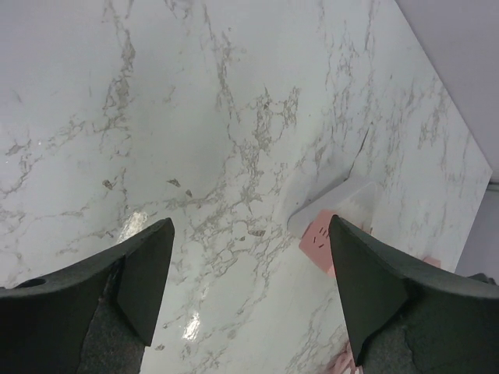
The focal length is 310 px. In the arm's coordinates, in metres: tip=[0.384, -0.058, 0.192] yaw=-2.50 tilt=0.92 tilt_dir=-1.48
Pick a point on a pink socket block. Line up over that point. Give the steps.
Pink socket block: pixel (314, 245)
Going straight down, the gripper lands at: (147, 186)
Error right in the picture ≈ 0.176 m
Error up in the picture ≈ -0.079 m
Picture right, in the arm's axes = (cos(yaw), sin(yaw)) = (cos(-2.50), sin(-2.50)) = (-0.801, -0.598)
Picture up, in the arm's axes = (-sin(yaw), cos(yaw)) = (0.598, -0.801)
Move = error right * picture right + error up * picture up = 0.176 * (-0.801, -0.598) + (-0.079) * (0.598, -0.801) = (-0.188, -0.042) m
New position = tip + move = (0.384, -0.058) + (-0.188, -0.042) = (0.196, -0.100) m
Length of the move = sqrt((-0.188)^2 + (-0.042)^2) = 0.193 m
Lined up to begin with (within 0.02 m)? 0.193 >= 0.02, so no
